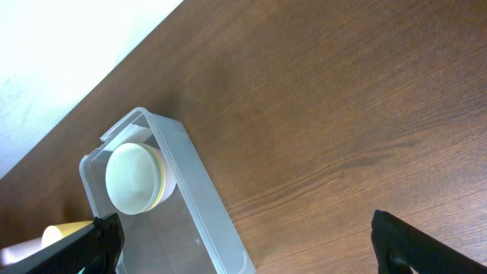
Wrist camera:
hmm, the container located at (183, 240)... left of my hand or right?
left
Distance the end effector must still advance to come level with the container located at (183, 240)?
25.8 cm
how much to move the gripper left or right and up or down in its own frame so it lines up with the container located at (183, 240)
left: 10.7 cm, then down: 28.8 cm
